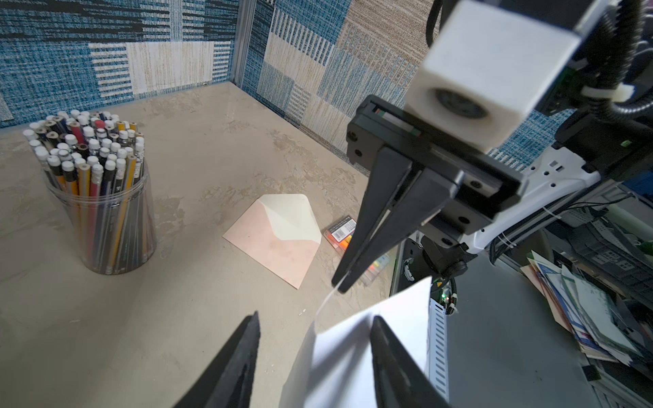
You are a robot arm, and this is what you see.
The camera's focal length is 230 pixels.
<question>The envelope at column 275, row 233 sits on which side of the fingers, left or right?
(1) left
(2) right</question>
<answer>1</answer>
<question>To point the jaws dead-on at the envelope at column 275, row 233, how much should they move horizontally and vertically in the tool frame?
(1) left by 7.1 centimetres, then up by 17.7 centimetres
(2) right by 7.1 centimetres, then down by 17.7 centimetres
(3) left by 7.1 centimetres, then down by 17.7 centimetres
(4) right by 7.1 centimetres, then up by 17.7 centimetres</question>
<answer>3</answer>
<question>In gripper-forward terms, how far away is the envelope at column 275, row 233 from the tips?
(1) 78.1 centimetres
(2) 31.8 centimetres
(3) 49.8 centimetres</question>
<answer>2</answer>
